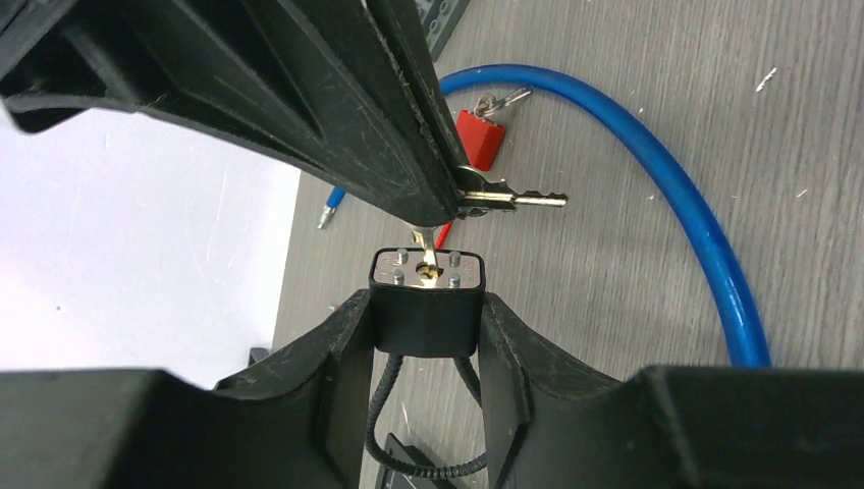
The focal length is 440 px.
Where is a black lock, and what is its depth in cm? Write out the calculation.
Location: (424, 301)
Opposite edges: (370, 303), (482, 303)
Span in the image = 482 − 370 = 112 px
True span ≈ 3.2 cm
Distance = focal length × true span ÷ span in the image = 440 × 3.2 ÷ 112 = 12.6 cm
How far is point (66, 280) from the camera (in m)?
0.49
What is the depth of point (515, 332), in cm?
10.3
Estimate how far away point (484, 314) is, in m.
0.12
